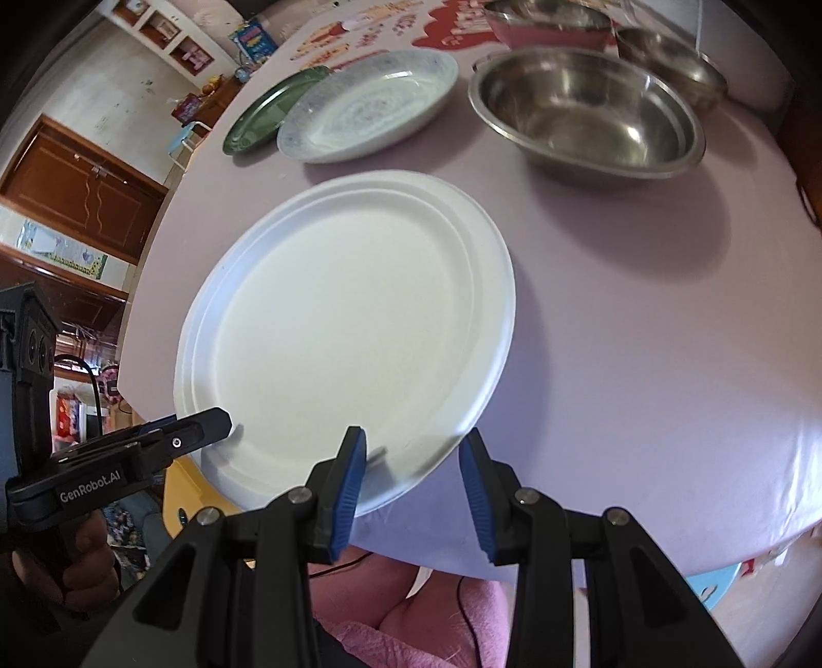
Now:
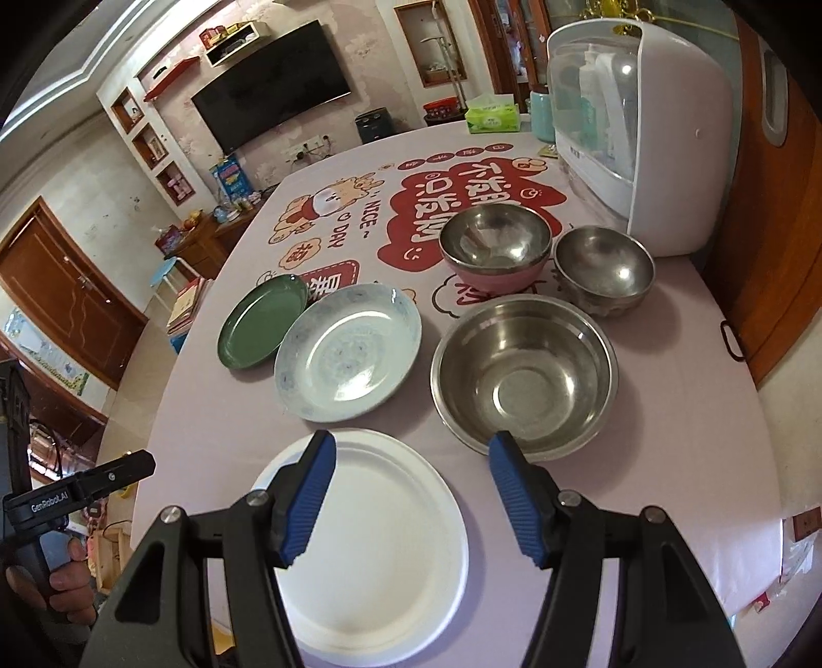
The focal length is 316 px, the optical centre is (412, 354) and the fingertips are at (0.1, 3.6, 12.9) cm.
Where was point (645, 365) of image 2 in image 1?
[722, 166]
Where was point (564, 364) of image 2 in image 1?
[631, 123]
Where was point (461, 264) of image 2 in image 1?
[509, 22]
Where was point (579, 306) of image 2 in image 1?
[647, 71]
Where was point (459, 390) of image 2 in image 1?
[506, 113]
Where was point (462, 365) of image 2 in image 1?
[510, 93]
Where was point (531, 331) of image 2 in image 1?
[592, 86]
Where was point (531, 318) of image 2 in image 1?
[592, 74]
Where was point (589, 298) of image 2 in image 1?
[658, 72]
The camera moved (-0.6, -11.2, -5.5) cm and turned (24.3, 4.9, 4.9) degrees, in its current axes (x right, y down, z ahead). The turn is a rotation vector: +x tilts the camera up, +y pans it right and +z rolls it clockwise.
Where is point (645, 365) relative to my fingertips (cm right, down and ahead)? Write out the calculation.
Same point in image 1: (722, 166)
Lens distortion: too large to triangulate
Depth ≈ 24.6 cm
Right of the camera ≈ 22.6 cm
Down from the camera ≈ 1.0 cm
From the fingertips = (right, down, depth) - fingertips = (22.6, 1.0, 24.6) - (0.1, 3.6, 12.9) = (22.5, -2.6, 11.7) cm
Is that point where the fingertips would close? no
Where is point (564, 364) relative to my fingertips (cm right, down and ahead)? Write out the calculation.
Same point in image 1: (631, 123)
Lens distortion: too large to triangulate
Depth ≈ 26.5 cm
Right of the camera ≈ 13.9 cm
Down from the camera ≈ 0.8 cm
From the fingertips = (right, down, depth) - fingertips = (13.9, 0.8, 26.5) - (0.1, 3.6, 12.9) = (13.8, -2.8, 13.6) cm
Is that point where the fingertips would close? no
